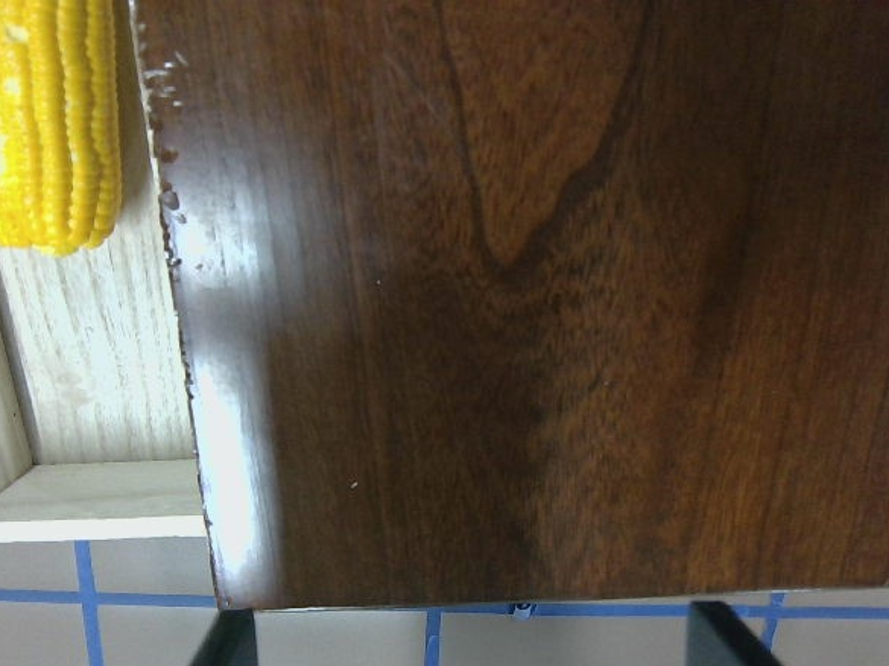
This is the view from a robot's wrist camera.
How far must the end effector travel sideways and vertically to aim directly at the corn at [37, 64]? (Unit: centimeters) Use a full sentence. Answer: The planar move that aligns the end effector with the corn is 13.7 cm left and 14.9 cm up.
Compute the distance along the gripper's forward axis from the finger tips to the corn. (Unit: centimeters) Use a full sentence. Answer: To be level with the corn, the gripper must still advance 8.8 cm.
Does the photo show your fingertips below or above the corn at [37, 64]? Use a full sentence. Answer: In the photo, the fingertips are below the corn at [37, 64].
